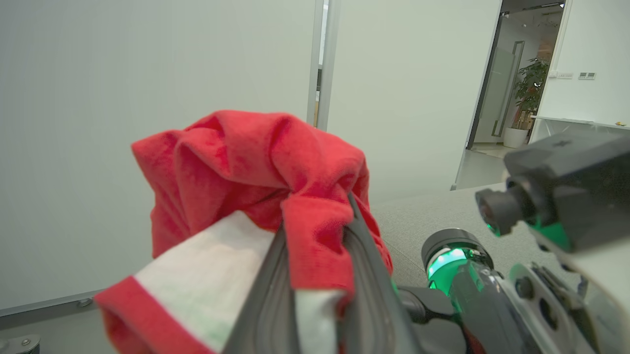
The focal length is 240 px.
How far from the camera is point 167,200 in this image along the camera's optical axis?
3.91 inches

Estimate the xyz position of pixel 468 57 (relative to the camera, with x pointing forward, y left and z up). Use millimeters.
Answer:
(1163, -756, 550)

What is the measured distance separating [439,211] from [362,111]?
45.8 centimetres

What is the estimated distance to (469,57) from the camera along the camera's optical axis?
3.837 feet

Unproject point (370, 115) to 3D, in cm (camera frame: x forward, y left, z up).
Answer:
(95.9, -22.0, 21.2)

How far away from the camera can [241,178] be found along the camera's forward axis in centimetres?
7.9

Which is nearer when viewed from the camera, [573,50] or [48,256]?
[48,256]

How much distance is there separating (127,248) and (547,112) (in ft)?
13.96

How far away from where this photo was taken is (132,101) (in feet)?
1.87

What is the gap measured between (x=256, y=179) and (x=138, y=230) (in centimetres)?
76.8

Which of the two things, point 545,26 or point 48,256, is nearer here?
point 48,256

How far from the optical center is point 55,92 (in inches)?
19.42

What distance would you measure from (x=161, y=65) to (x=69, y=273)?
596 mm

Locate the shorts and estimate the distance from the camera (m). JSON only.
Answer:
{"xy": [256, 167], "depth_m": 0.076}

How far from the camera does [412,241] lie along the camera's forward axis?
1.829ft

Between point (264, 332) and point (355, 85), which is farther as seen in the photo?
point (355, 85)

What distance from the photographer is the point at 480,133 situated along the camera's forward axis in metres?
4.34

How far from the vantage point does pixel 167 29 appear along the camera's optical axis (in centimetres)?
56.5
